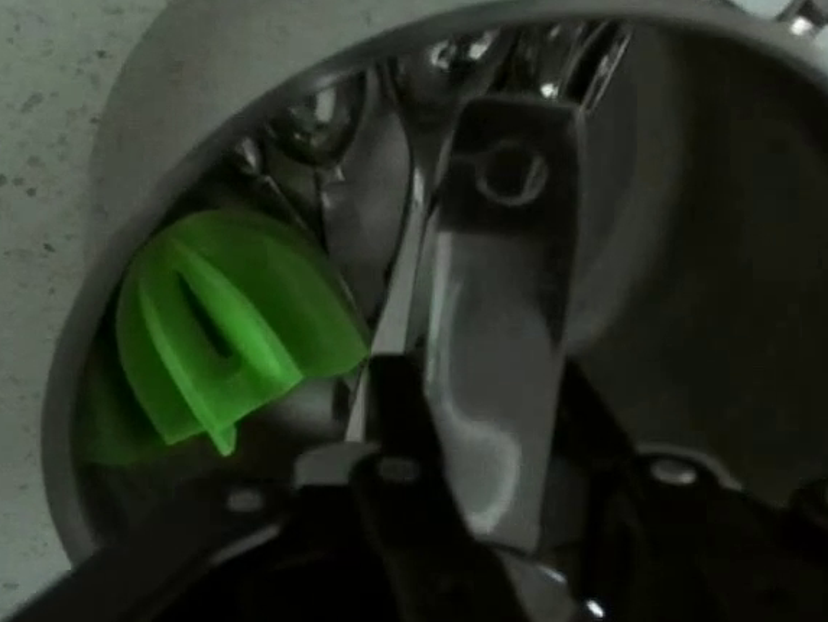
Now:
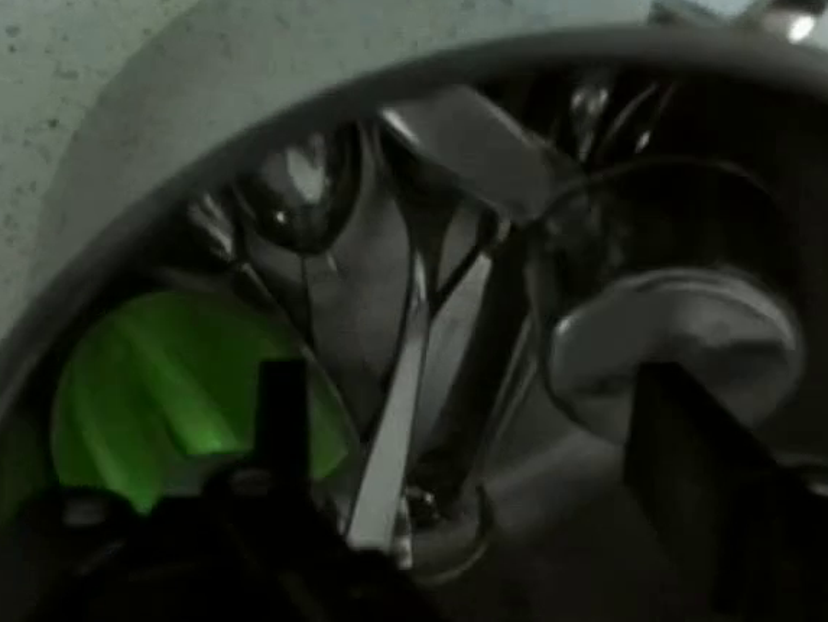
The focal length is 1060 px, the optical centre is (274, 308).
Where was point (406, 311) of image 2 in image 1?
[405, 213]
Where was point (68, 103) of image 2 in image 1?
[115, 36]
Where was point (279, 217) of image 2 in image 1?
[297, 136]
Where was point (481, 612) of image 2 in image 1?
on the gripper
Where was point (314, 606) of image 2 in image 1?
on the gripper
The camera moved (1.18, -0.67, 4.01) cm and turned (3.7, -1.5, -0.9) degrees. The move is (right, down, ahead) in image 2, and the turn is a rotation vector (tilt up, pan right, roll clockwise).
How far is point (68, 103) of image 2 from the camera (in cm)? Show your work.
Match in image 1: (115, 36)
Lens distortion: small
With the camera's turn undone = (115, 36) rotated by (-3.7, 1.5, 0.9) degrees = (149, 106)
Parallax in x = 149 - 68 = 81 px
Pixels from centre = 149 - 274 = -125 px
Depth = (focal length * move right - pixels from centre * move ahead) / parallax = (1060 * 1.18 - (-125) * 4.01) / 81 = (1250.8 - (-501.25)) / 81 = 1752.05 / 81 = 21.6 cm
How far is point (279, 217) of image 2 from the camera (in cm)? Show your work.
Match in image 1: (297, 136)
Lens distortion: small
With the camera's turn undone = (297, 136) rotated by (-3.7, 1.5, 0.9) degrees = (327, 206)
Parallax in x = 327 - 279 = 48 px
Pixels from centre = 327 - 274 = 53 px
Depth = (focal length * move right - pixels from centre * move ahead) / parallax = (1060 * 1.18 - 53 * 4.01) / 48 = (1250.8 - 212.53) / 48 = 1038.27 / 48 = 21.6 cm
